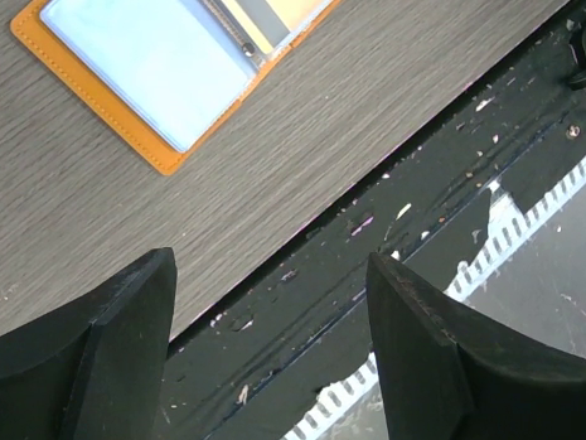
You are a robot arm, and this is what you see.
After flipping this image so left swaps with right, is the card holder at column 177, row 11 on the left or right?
right
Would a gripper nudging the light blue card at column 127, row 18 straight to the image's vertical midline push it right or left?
right
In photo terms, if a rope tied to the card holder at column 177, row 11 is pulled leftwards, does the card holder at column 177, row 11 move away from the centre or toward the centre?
away from the centre
